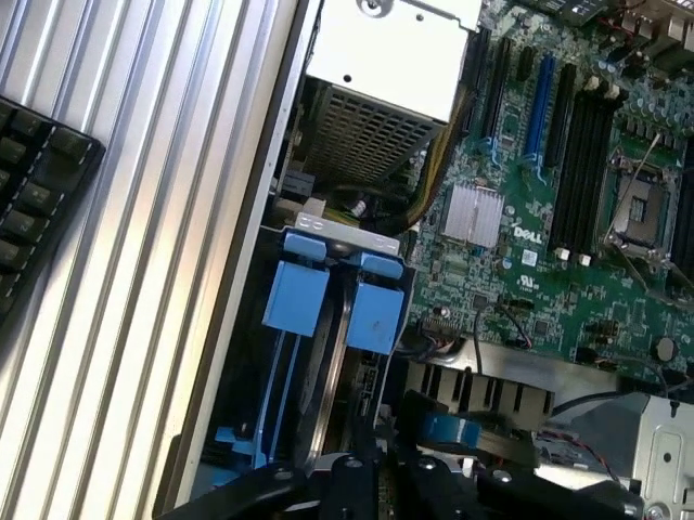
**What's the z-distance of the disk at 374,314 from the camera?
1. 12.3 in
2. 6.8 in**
2

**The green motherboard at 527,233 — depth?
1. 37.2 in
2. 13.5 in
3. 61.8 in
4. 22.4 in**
2

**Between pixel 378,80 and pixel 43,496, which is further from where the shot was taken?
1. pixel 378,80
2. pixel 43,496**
2

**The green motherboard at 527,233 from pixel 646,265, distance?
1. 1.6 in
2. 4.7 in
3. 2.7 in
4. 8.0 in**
2

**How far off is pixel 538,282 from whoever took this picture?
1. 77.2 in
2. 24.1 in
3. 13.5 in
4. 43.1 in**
3

